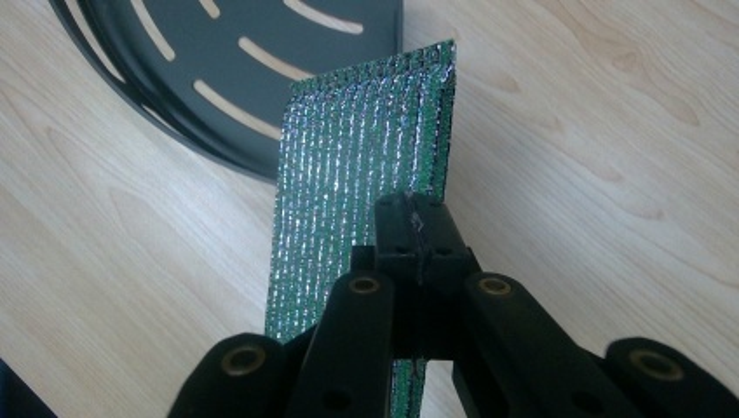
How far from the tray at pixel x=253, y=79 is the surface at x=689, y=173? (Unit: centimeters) 27.9 cm.
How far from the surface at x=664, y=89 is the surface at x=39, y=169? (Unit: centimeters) 40.5 cm.
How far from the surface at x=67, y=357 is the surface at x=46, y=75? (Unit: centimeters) 18.5 cm.
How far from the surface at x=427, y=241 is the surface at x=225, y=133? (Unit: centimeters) 19.7 cm.
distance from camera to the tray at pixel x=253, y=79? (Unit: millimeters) 243 mm.
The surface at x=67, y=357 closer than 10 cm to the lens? No.
